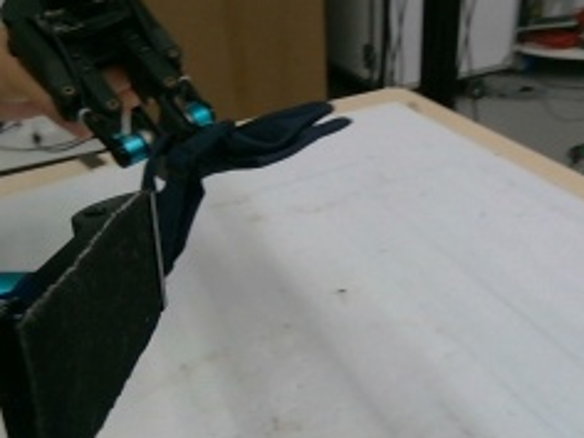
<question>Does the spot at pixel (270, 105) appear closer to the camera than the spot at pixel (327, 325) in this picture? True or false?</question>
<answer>False</answer>
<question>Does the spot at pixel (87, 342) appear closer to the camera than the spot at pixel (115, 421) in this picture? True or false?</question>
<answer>True</answer>
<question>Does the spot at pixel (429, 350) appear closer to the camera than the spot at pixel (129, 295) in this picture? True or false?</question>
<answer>False</answer>
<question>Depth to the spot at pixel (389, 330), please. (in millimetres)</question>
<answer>353 mm</answer>
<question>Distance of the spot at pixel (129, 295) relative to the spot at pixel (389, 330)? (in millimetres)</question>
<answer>286 mm</answer>
